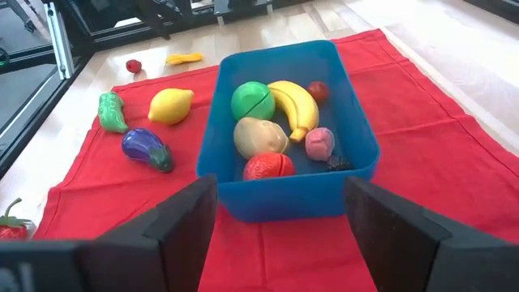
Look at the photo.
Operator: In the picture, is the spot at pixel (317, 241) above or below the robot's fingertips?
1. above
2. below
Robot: 2.
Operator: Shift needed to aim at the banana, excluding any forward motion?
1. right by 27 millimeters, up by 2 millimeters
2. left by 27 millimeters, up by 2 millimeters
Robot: 1.
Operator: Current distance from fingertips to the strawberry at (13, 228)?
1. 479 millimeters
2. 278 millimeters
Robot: 2.
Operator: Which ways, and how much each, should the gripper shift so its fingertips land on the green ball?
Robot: Left by 17 millimeters, up by 1 millimeter, forward by 174 millimeters
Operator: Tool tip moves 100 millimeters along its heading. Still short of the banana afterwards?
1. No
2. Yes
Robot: 2.
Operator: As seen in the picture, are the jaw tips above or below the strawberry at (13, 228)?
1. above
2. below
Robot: 1.
